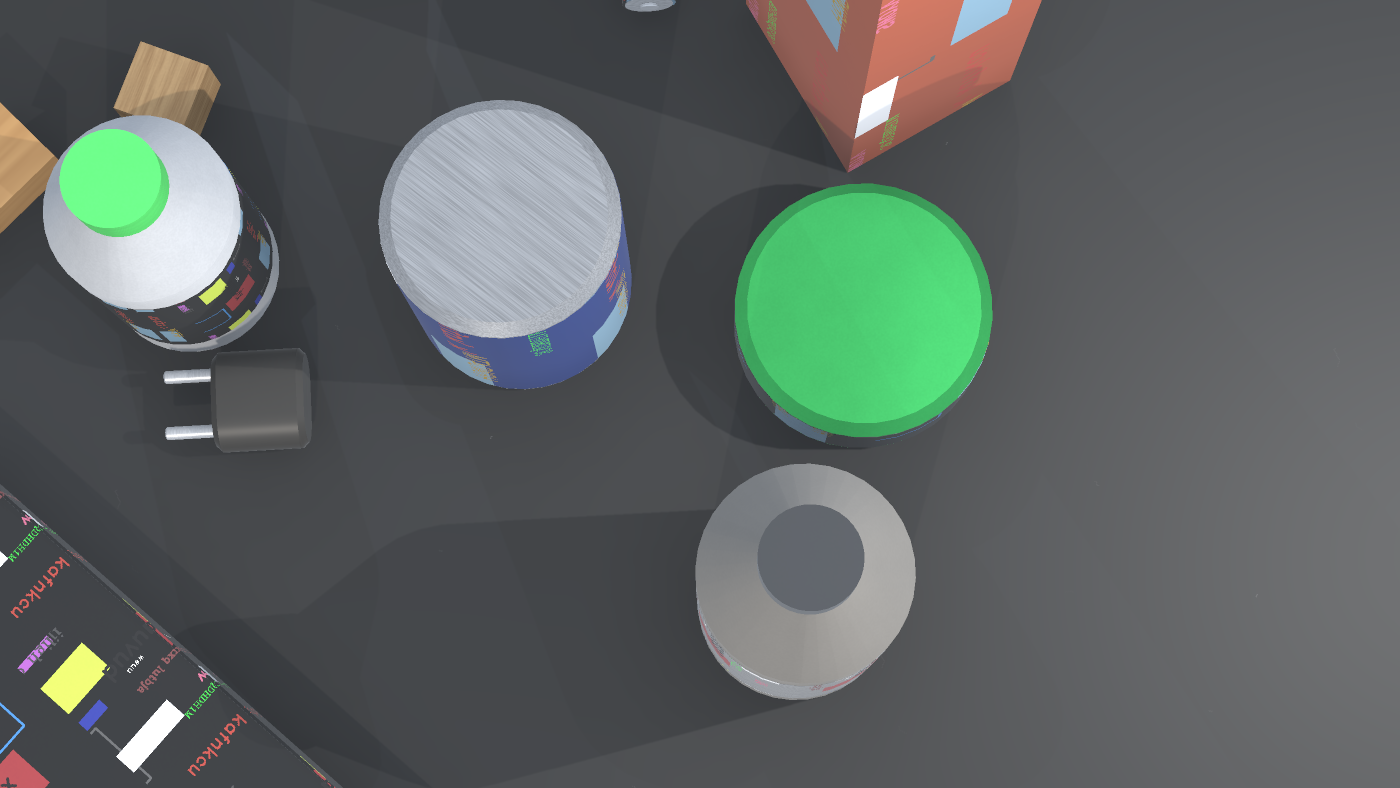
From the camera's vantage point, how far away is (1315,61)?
976 millimetres

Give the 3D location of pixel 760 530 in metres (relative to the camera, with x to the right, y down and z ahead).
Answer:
(0.017, 0.039, 0.816)

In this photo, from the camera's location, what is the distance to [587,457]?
37.67 inches

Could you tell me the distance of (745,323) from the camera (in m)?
0.93

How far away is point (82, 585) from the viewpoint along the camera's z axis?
92.9 cm

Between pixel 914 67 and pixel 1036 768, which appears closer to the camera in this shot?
pixel 914 67

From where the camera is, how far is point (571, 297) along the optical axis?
854 mm

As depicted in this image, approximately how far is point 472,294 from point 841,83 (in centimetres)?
13.7

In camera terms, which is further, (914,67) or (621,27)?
(621,27)

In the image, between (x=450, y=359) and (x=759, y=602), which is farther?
(x=450, y=359)

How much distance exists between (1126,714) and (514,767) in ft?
0.67

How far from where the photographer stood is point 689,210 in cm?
97.0

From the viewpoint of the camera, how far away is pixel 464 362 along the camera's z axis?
925mm

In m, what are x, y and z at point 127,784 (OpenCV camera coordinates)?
(-0.186, 0.127, 0.919)

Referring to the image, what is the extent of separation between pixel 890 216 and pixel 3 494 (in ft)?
1.01

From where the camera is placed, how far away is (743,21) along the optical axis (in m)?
0.98

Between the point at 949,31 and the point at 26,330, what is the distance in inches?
13.26

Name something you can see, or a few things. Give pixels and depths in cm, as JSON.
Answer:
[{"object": "bottle", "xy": [803, 580], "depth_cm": 79.0}]
